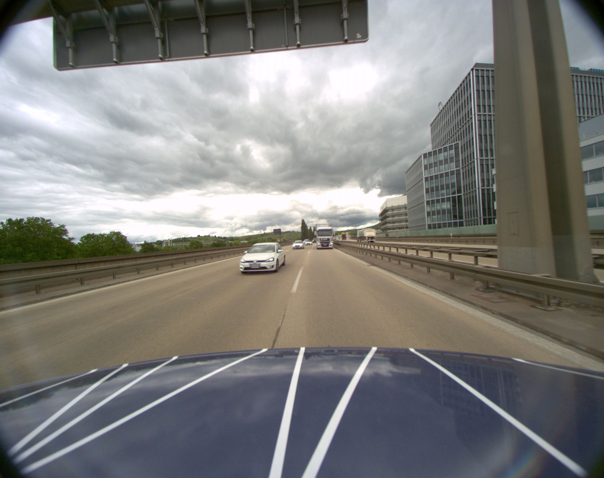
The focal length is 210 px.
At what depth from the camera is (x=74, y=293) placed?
24.9 ft

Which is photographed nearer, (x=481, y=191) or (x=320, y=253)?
(x=320, y=253)

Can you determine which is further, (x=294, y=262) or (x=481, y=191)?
(x=481, y=191)

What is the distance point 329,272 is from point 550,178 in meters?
7.47

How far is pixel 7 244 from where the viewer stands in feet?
171

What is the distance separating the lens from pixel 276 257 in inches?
410

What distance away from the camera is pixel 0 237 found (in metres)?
54.7

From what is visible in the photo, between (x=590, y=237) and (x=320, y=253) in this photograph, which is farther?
(x=320, y=253)

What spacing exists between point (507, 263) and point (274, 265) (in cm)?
783

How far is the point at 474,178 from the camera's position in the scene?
6209 centimetres

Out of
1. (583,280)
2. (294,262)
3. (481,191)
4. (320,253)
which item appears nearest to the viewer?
(583,280)

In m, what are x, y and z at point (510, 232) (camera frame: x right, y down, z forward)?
(4.52, -0.19, 4.63)

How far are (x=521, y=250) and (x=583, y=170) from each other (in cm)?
175

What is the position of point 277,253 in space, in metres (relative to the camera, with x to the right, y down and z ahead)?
(-1.30, 0.62, 10.86)

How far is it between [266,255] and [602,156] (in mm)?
49395

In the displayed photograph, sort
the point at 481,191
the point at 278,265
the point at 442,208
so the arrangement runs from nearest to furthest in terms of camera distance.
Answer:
the point at 278,265 < the point at 481,191 < the point at 442,208

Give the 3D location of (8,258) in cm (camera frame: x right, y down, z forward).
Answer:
(-7140, 417, 5138)

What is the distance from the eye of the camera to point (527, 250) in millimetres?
4296

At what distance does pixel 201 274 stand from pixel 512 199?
40.2 ft

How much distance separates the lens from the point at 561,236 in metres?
4.24

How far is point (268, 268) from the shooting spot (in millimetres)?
9584

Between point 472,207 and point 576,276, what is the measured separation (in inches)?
3045

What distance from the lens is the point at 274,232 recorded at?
189 ft
